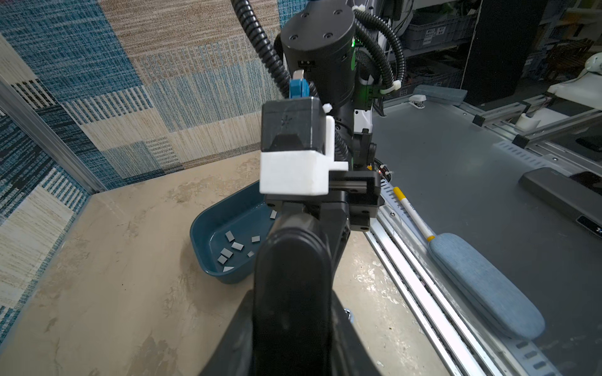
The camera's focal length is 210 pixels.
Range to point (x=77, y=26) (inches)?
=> 18.8
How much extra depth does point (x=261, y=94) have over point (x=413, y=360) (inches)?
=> 14.5
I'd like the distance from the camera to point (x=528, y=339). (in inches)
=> 11.1
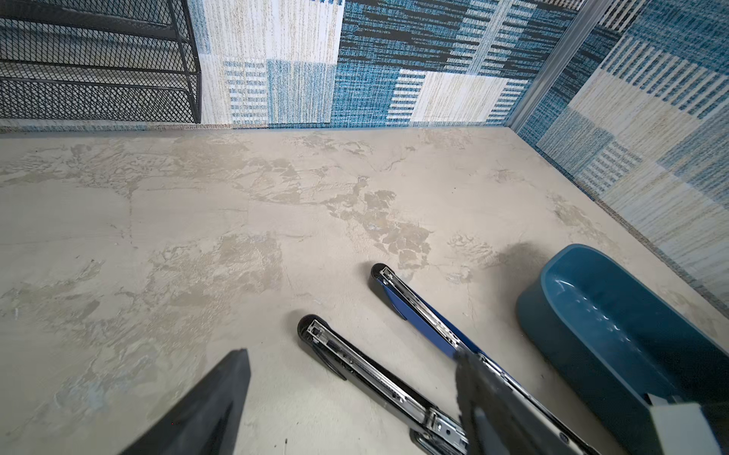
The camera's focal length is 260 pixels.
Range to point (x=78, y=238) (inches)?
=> 11.3
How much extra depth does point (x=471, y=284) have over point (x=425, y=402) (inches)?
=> 4.9
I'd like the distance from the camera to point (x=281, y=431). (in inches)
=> 8.7
